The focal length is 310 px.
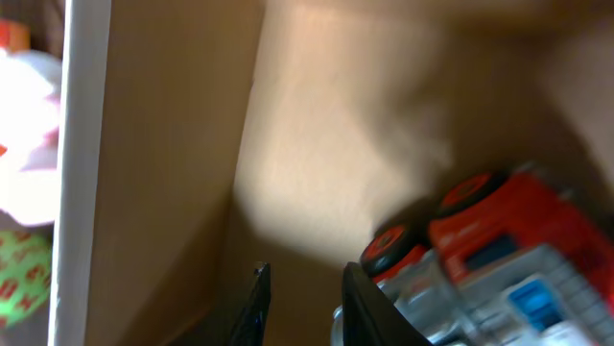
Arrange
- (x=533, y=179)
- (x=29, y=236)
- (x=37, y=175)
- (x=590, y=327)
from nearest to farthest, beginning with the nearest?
(x=590, y=327) → (x=533, y=179) → (x=37, y=175) → (x=29, y=236)

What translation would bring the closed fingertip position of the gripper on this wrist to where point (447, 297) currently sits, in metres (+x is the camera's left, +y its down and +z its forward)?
(-0.048, 0.007, 0.009)

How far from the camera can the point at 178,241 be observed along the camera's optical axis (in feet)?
0.480

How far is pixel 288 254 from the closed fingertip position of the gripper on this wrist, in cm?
9.0

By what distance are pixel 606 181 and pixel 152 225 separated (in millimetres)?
189

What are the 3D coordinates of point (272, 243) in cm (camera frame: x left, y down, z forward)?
(1.9, 4.3, 18.6)

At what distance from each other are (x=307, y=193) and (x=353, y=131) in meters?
0.043

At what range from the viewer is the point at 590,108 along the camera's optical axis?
5.03 inches

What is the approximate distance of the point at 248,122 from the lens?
179 millimetres

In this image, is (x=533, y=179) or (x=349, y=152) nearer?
(x=533, y=179)

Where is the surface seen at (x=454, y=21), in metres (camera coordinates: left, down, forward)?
(-0.068, -0.068, 0.139)

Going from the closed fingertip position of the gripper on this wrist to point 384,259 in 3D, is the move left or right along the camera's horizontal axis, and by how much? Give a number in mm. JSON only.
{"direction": "right", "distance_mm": 35}

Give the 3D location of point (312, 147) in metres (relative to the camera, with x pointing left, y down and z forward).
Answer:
(-0.004, -0.013, 0.170)

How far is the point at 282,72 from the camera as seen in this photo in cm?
16.9

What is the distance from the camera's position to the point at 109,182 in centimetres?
9.9

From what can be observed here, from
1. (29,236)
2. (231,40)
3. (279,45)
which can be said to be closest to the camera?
(231,40)

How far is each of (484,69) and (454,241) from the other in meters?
0.080

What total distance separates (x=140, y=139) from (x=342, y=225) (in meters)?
0.108

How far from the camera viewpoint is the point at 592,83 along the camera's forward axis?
12.6 centimetres

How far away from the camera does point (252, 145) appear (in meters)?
0.181

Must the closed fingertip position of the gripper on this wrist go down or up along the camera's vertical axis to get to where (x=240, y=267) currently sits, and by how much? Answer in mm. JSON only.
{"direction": "down", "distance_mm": 25}

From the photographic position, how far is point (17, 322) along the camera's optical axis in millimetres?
214

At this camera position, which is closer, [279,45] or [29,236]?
[279,45]

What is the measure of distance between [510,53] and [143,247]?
174 mm

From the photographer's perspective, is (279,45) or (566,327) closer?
(566,327)

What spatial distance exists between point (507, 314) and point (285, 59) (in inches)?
5.75

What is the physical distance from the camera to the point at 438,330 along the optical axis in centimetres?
10.4
